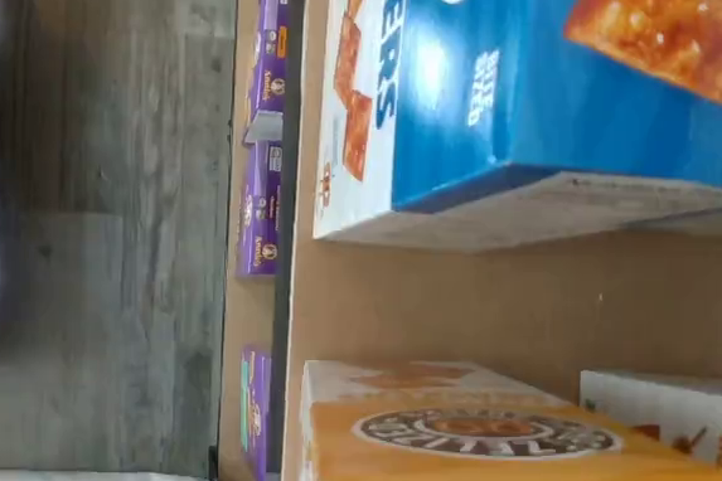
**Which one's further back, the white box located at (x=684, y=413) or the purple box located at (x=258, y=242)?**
The purple box.

